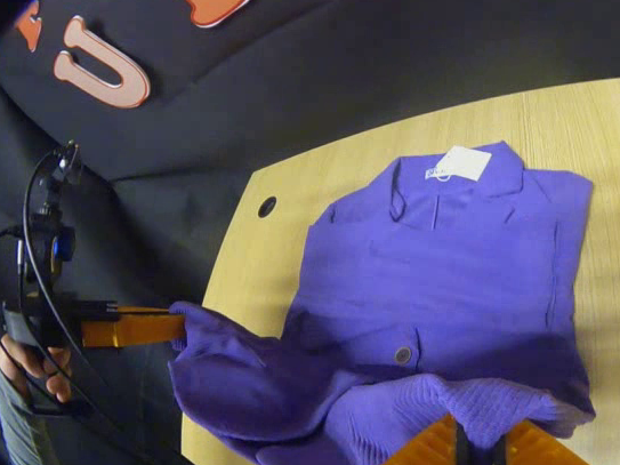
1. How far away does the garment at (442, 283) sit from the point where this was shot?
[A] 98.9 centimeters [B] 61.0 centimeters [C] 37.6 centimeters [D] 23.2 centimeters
C
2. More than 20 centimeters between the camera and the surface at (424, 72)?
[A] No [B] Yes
B
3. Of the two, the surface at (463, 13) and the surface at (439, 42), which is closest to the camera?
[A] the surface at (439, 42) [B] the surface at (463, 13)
B
